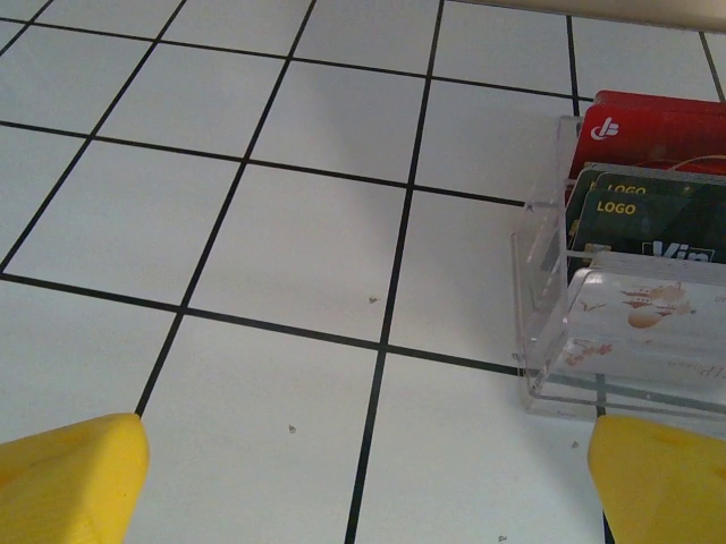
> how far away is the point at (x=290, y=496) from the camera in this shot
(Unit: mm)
179
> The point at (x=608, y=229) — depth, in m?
0.185
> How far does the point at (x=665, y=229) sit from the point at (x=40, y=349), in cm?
28.1
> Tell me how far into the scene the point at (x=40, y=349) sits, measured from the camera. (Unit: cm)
20.7
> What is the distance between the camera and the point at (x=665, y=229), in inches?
7.2
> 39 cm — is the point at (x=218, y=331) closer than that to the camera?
yes
